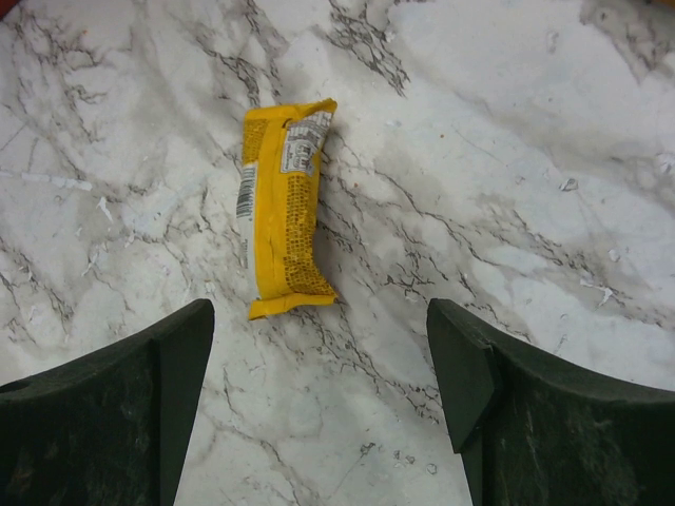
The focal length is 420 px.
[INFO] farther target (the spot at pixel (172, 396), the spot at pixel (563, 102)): The spot at pixel (563, 102).
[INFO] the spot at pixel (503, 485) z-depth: 8.5cm.
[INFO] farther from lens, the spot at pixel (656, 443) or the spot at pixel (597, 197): The spot at pixel (597, 197).
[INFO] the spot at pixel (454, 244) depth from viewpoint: 22.5cm.
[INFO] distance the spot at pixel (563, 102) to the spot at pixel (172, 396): 22.8cm.
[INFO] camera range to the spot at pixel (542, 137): 21.9cm.
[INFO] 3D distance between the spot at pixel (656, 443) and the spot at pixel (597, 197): 19.4cm.
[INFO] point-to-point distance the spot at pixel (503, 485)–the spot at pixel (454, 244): 15.3cm.
